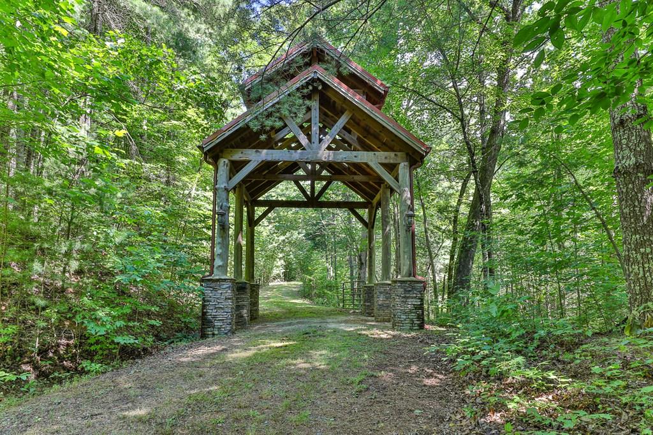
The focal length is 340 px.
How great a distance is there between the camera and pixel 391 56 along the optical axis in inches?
316

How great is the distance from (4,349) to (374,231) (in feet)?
30.1

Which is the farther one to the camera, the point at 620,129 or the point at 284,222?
the point at 284,222

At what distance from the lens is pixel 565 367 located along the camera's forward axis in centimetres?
371

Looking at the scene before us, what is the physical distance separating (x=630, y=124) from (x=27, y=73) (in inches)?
288

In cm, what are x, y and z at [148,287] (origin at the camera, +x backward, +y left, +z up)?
(-697, 361, -141)

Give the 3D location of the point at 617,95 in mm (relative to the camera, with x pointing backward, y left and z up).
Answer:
(-2213, -1870, 785)

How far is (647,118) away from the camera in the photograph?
113 inches

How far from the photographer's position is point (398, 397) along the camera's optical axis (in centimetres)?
401

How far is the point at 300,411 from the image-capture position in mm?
3730

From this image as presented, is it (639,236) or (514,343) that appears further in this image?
(514,343)

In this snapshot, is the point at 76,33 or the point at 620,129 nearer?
the point at 620,129

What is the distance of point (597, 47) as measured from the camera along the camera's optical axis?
19.1ft

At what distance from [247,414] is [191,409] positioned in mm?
671

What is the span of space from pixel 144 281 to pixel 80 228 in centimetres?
150

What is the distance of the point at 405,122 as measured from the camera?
1095cm

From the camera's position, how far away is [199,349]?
631cm

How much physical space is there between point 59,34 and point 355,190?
861 cm

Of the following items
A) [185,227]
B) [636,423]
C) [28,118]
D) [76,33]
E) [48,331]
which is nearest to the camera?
[636,423]

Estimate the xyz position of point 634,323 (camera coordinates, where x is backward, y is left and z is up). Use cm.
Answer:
(-375, -336, -116)

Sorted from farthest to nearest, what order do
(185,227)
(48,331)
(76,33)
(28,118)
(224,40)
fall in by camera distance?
(185,227) > (76,33) > (48,331) > (28,118) > (224,40)

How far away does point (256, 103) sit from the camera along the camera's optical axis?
225 inches

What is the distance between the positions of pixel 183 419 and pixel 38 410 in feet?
6.31
